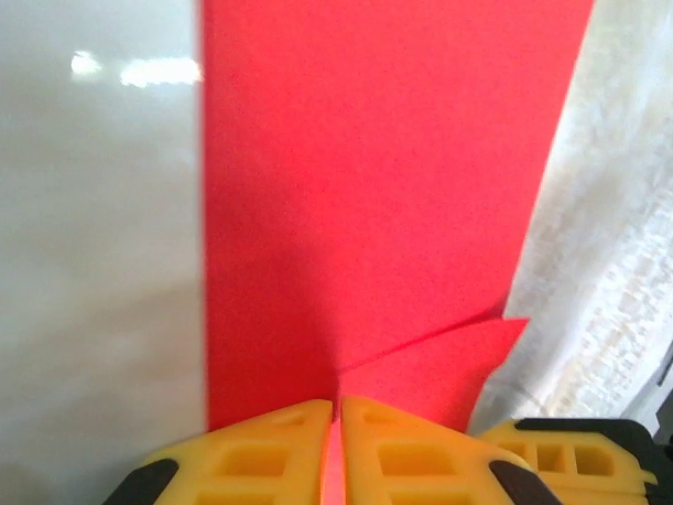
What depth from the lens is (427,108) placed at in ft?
0.256

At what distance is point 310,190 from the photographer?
2.66 inches

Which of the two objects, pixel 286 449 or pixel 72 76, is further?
pixel 286 449

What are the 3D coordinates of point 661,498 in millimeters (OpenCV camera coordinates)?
(80, 61, 106)

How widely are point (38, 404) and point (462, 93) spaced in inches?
3.31

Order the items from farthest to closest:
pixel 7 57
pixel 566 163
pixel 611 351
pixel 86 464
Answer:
pixel 611 351
pixel 566 163
pixel 86 464
pixel 7 57

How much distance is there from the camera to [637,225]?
0.206m

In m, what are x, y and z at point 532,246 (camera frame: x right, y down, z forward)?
(0.060, -0.002, 0.133)

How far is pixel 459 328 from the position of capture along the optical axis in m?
0.117

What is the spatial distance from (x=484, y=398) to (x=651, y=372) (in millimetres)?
447

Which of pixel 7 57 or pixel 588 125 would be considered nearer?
pixel 7 57

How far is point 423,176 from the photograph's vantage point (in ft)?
0.276

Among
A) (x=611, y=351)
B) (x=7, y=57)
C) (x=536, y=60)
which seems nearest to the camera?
(x=7, y=57)

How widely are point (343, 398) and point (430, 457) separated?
24 mm

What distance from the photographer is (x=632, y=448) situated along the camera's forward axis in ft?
0.390

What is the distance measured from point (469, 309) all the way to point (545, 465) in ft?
0.186

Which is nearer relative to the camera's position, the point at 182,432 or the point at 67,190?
the point at 67,190

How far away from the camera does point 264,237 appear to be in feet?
0.215

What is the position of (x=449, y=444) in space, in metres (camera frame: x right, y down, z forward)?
(0.018, 0.031, 0.069)

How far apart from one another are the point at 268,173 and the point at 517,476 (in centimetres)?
5.5

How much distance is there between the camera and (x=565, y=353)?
207mm

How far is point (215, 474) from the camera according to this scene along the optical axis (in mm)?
61

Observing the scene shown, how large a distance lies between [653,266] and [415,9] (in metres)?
0.276
